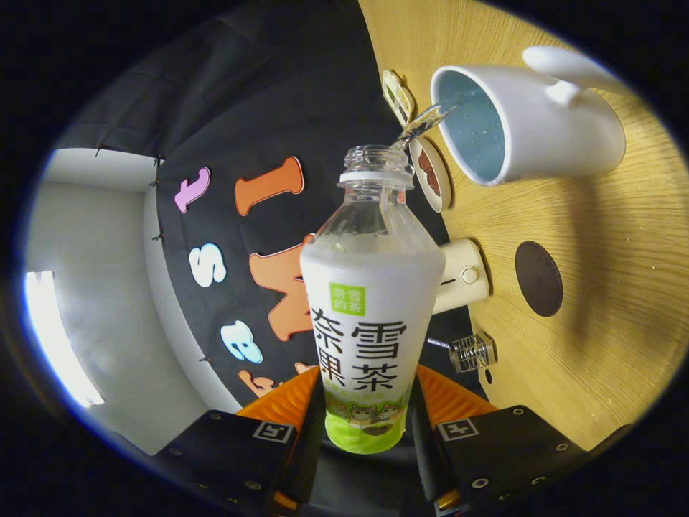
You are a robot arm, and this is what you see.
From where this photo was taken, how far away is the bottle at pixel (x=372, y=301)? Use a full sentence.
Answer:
The depth of the bottle at pixel (x=372, y=301) is 3.0 inches.
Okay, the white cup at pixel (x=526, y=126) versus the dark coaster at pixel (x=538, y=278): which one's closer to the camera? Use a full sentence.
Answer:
Looking at the white cup at pixel (x=526, y=126) and the dark coaster at pixel (x=538, y=278), what sits nearer the lens is the white cup.
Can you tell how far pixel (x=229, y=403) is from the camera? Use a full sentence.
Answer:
In this image, the depth of pixel (x=229, y=403) is roughly 50.2 inches.
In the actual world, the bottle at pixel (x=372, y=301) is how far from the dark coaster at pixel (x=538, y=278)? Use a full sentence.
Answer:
The segment joining the bottle at pixel (x=372, y=301) and the dark coaster at pixel (x=538, y=278) has a length of 9.5 inches.
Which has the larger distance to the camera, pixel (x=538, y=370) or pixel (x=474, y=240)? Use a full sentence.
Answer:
Of the two, pixel (x=538, y=370) and pixel (x=474, y=240), the farther is pixel (x=474, y=240).
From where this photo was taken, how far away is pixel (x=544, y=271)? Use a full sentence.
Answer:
From the look of it, pixel (x=544, y=271) is 7.2 inches from the camera.
